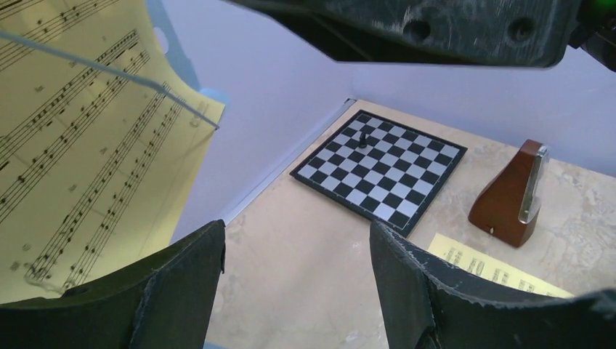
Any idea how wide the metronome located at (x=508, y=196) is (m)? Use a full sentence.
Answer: In reality, the metronome located at (x=508, y=196) is 0.097 m wide.
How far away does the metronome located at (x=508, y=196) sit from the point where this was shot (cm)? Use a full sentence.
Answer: In this image, the depth of the metronome located at (x=508, y=196) is roughly 55.2 cm.
